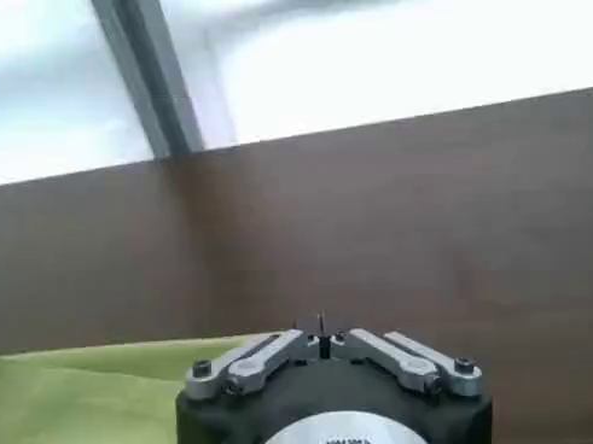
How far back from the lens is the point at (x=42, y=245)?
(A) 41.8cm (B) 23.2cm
A
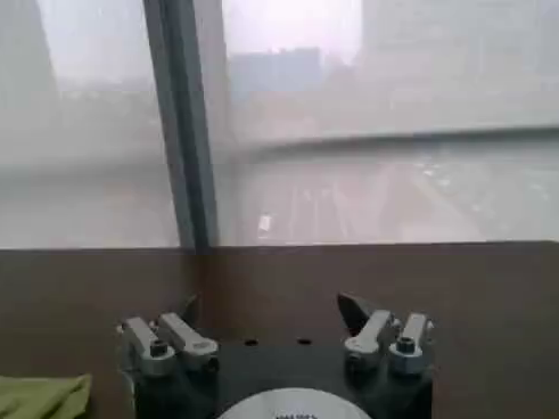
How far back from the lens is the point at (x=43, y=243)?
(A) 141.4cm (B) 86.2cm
B
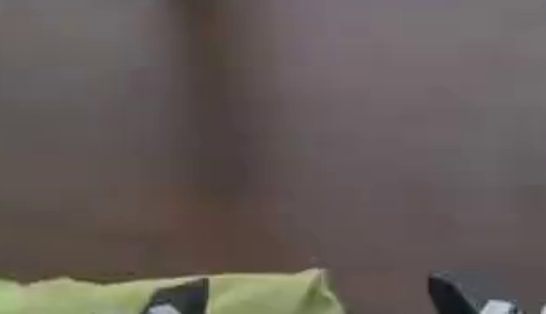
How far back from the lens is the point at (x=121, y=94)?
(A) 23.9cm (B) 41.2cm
B
